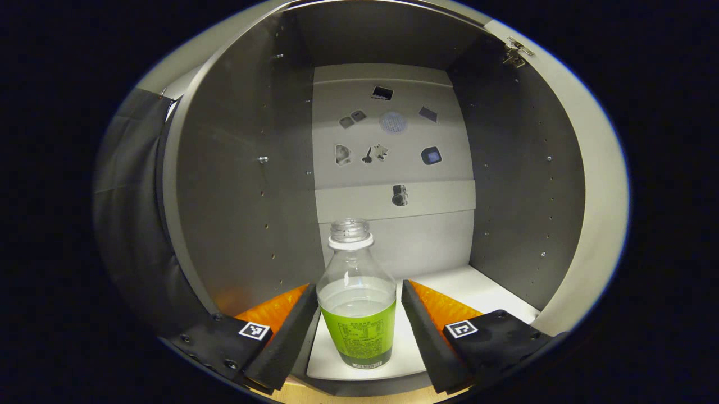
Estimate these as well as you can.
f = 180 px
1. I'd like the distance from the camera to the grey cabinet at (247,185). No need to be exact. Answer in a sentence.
I'd estimate 13 centimetres.
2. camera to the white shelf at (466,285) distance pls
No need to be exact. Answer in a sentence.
The camera is 27 centimetres from the white shelf at (466,285).
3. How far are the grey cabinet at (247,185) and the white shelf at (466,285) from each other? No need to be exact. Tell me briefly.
Somewhere around 39 centimetres.
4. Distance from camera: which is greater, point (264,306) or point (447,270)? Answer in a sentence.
Point (447,270) is more distant.
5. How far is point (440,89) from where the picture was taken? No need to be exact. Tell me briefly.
Estimated at 33 centimetres.
